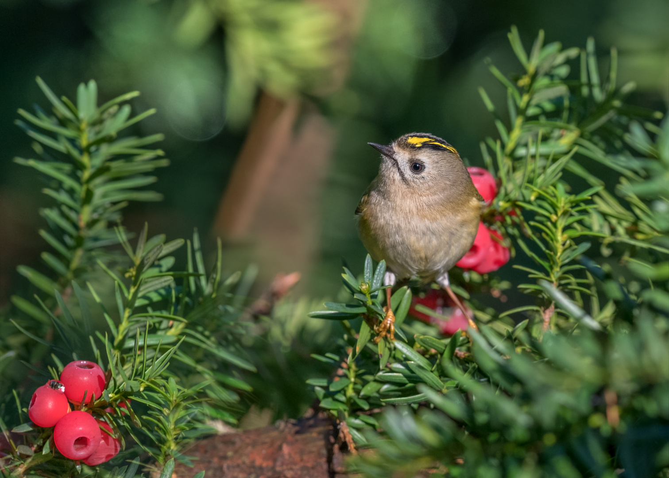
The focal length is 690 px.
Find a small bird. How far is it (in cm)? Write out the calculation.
Location: (419, 215)
Edge pixels: (391, 340), (425, 133)
Apparent size = sqrt((425 - 391)**2 + (340 - 133)**2) = 210 px
Real size ~ 8.2 cm
Distance from the camera = focal length * real size / apparent size = 690 * 8.2 / 210 = 26.9 cm
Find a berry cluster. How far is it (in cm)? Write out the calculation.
Location: (485, 236)
Edge pixels: (484, 169), (485, 273)
Apparent size = sqrt((485 - 484)**2 + (273 - 169)**2) = 104 px
Real size ~ 3.4 cm
Distance from the camera = focal length * real size / apparent size = 690 * 3.4 / 104 = 22.6 cm
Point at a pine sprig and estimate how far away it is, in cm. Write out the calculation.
Location: (86, 176)
Edge pixels: (62, 290), (94, 82)
Apparent size = sqrt((94 - 62)**2 + (290 - 82)**2) = 210 px
Real size ~ 6.6 cm
Distance from the camera = focal length * real size / apparent size = 690 * 6.6 / 210 = 21.7 cm
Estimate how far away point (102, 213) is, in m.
0.221
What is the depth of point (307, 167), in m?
0.384
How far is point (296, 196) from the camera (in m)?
0.392
